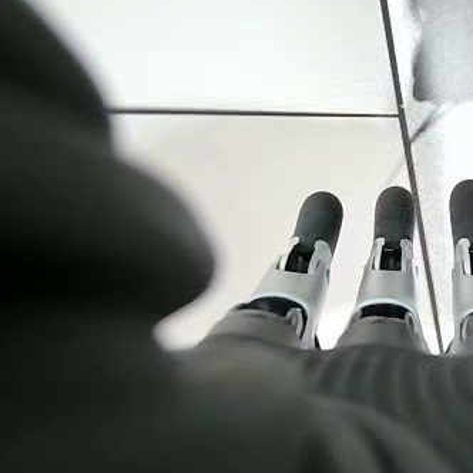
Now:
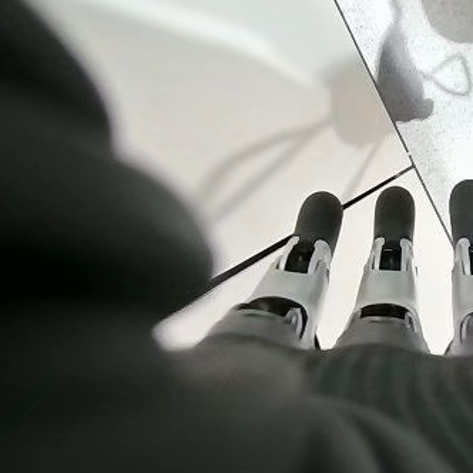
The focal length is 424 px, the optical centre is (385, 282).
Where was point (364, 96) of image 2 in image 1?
[367, 31]
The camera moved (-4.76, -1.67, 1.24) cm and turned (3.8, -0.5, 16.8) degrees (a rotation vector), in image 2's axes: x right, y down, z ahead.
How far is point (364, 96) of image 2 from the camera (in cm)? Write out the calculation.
Same point in image 1: (367, 31)
Lens distortion: small
With the camera's turn undone = (367, 31) rotated by (-3.8, 0.5, -16.8) degrees = (306, 82)
Shift in x = 306 - 364 = -58 px
Pixels from centre = 306 - 385 = -79 px
Depth = (focal length · move right - pixels from centre · move ahead) / shift = (424 · (-4.76) - (-79) · 1.24) / (-58) = (-2018.24 - (-97.96)) / (-58) = -1920.28 / (-58) = 33.1 cm
